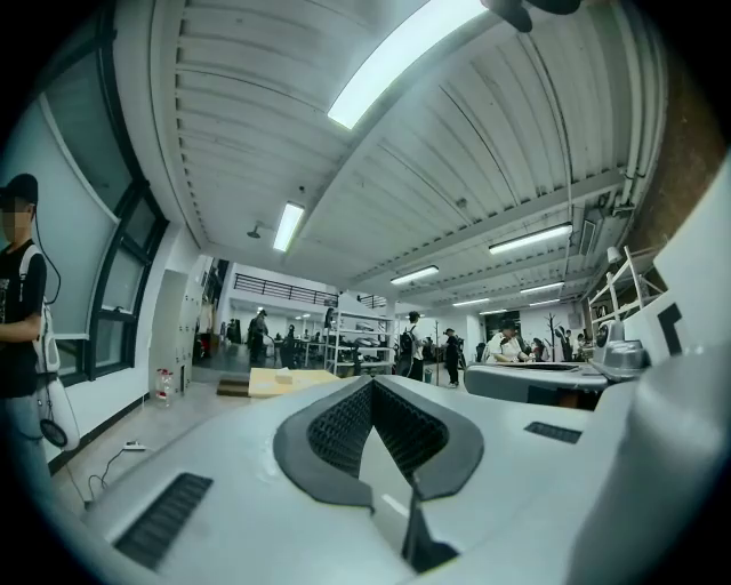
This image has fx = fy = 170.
depth offset the surface at (330, 317) relative to the wooden table at (267, 384)	9.5 ft
nearer item, the surface at (353, 263) vs the surface at (297, 234)	the surface at (297, 234)
measured depth of the surface at (415, 194)	5.9 ft
lens-to-surface at (331, 221) distance	7.7 ft
